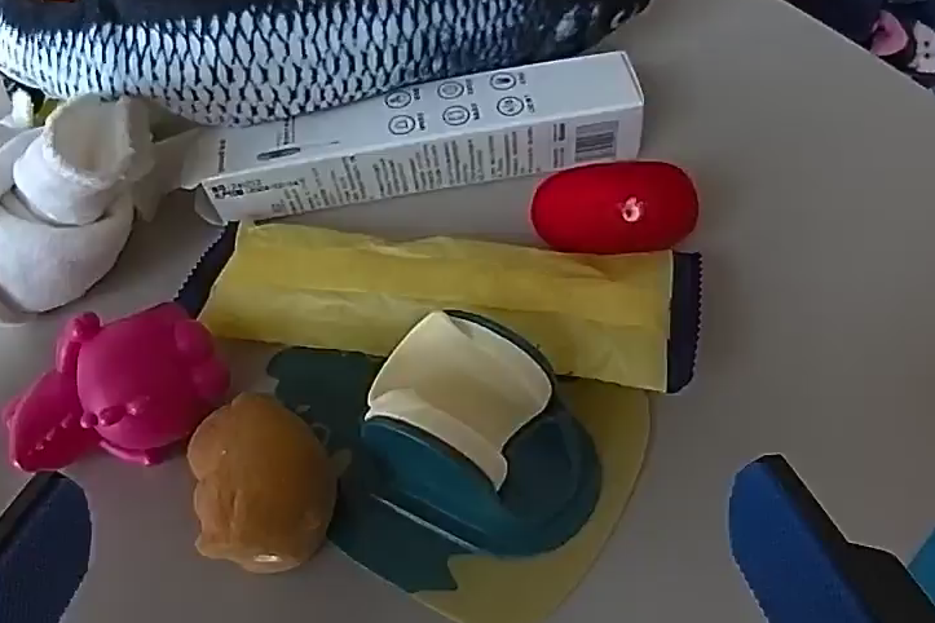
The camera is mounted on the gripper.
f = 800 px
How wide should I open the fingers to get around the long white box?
I'd estimate 3.3 cm.
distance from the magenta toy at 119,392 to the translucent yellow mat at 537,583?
roughly 11.6 cm
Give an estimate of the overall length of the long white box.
Probably 14.6 cm.
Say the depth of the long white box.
23.9 cm, roughly.
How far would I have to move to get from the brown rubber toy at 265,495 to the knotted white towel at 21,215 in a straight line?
About 11.9 cm.
